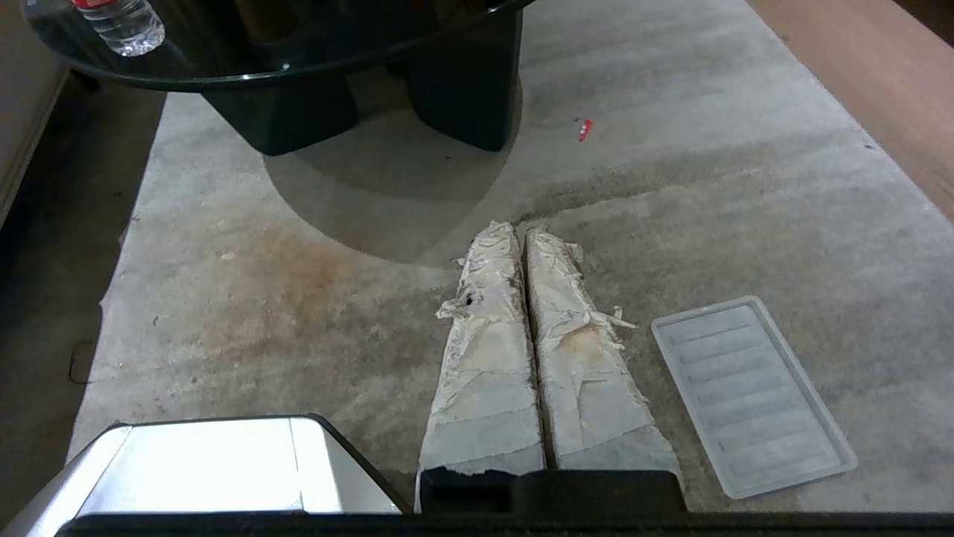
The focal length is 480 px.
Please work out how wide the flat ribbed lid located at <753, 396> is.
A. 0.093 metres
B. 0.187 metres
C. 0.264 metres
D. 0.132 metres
B.

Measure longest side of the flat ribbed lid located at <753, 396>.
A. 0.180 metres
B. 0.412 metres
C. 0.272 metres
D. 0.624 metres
C.

